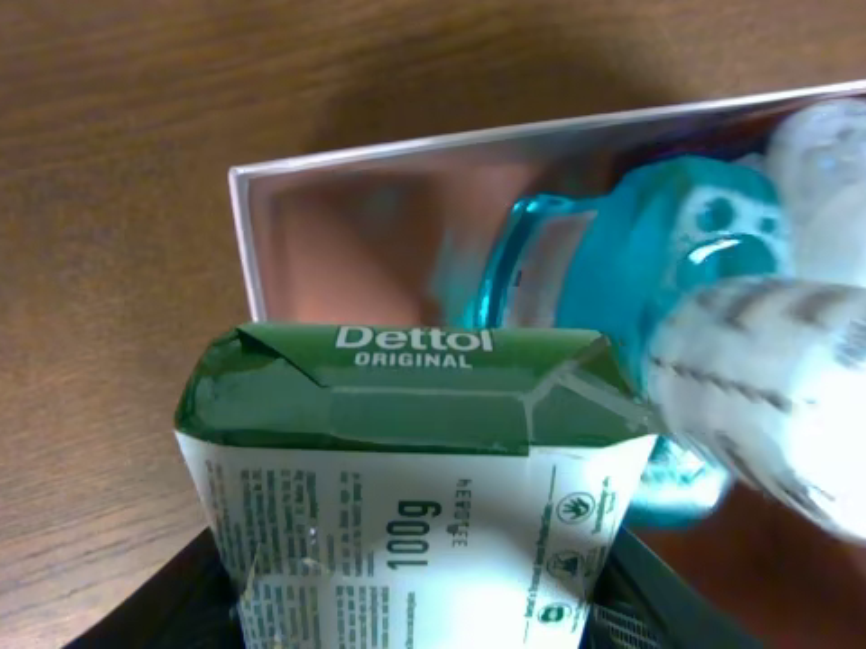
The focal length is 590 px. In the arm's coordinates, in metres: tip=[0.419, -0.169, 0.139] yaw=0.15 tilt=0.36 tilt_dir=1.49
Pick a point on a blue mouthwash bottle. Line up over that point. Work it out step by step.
Blue mouthwash bottle: at (599, 260)
Going straight down, the gripper lands at: (413, 533)
Gap right in the image ≈ 0.040 m
Gap up in the image ≈ 0.045 m
Image right, in the arm's axes = (cos(yaw), sin(yaw)) = (cos(0.15), sin(0.15)) = (0.989, 0.149)
Image up, in the arm's axes = (-sin(yaw), cos(yaw)) = (-0.149, 0.989)
Move = gap right · image right + gap up · image up = 0.040 · (0.989, 0.149) + 0.045 · (-0.149, 0.989) = (0.033, 0.050) m
Target = tip + move = (0.419, -0.169) + (0.033, 0.050) = (0.452, -0.119) m
Length of the move = √(0.033² + 0.050²) = 0.060 m
Lined up before the move (within 0.02 m)? 0.060 ≥ 0.02, so no
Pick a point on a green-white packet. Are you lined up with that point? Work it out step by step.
Green-white packet: at (414, 458)
Going straight down, the gripper lands at: (413, 533)
Gap right in the image ≈ -0.002 m
Gap up in the image ≈ 0.024 m
Image right, in the arm's axes = (cos(yaw), sin(yaw)) = (cos(0.15), sin(0.15)) = (0.989, 0.149)
Image up, in the arm's axes = (-sin(yaw), cos(yaw)) = (-0.149, 0.989)
Move = gap right · image right + gap up · image up = -0.002 · (0.989, 0.149) + 0.024 · (-0.149, 0.989) = (-0.006, 0.023) m
Target = tip + move = (0.419, -0.169) + (-0.006, 0.023) = (0.413, -0.146) m
Length of the move = √((-0.006)² + 0.023²) = 0.024 m
Lined up (within 0.02 m)? 0.024 ≥ 0.02, so no
